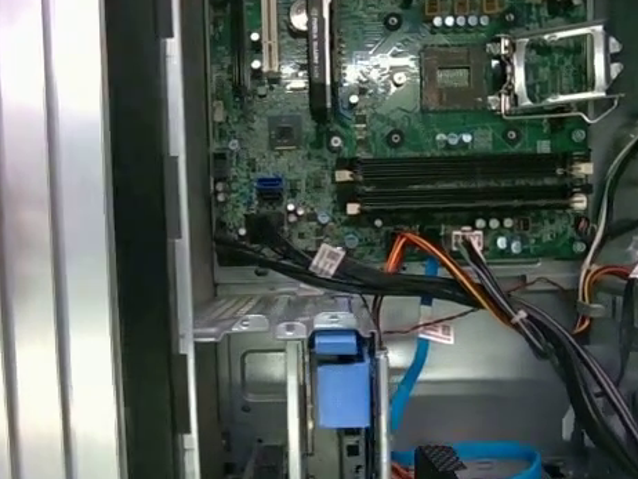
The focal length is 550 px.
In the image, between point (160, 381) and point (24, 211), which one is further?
point (24, 211)

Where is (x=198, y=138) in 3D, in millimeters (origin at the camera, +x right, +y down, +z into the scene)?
(-71, -59, 322)

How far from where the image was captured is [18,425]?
38.7cm

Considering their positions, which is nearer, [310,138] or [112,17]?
[112,17]

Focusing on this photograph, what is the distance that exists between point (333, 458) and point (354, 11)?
273 millimetres

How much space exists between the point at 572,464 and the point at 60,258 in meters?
0.39

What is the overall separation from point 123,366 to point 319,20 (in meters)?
0.20

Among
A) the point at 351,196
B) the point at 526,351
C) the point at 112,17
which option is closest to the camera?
the point at 112,17

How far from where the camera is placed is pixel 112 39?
20.3 cm

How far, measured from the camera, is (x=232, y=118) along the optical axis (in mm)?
360

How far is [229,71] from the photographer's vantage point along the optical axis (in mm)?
359

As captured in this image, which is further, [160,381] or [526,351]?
[526,351]

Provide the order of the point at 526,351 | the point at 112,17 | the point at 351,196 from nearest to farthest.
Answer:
the point at 112,17, the point at 351,196, the point at 526,351

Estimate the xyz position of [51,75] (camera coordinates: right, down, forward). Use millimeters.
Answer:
(-186, -114, 382)

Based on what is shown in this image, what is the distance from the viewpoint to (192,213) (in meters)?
0.29

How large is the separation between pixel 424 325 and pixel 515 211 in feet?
0.34

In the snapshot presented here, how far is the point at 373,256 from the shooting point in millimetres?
358

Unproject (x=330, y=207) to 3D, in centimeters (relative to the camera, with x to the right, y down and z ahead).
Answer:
(0.8, -2.0, 36.0)

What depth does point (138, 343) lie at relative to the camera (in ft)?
0.67

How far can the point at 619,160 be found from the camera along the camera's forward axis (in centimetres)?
35.0

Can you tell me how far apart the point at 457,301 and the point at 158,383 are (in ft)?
0.58

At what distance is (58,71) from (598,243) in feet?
1.25

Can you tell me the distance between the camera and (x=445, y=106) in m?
0.35
